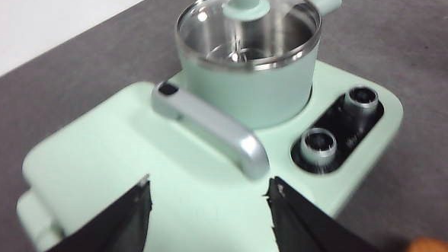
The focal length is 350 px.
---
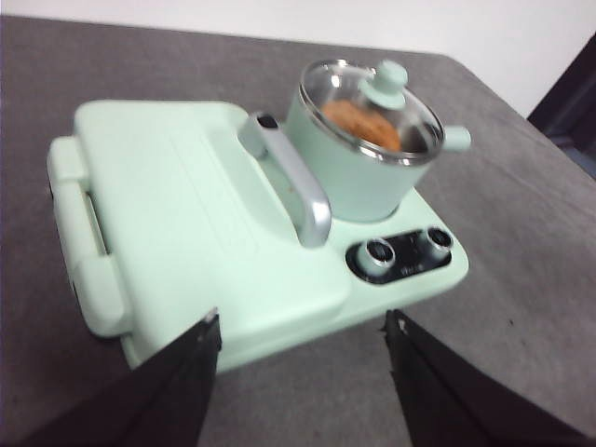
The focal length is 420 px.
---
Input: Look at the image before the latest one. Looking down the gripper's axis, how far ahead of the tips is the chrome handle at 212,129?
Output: 16.6 centimetres
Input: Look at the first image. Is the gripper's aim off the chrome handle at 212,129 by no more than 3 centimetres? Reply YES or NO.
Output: NO
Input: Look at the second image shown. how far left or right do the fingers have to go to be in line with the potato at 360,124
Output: 5.3 centimetres to the right
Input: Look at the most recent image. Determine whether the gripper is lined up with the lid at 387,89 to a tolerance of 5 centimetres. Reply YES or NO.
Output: NO
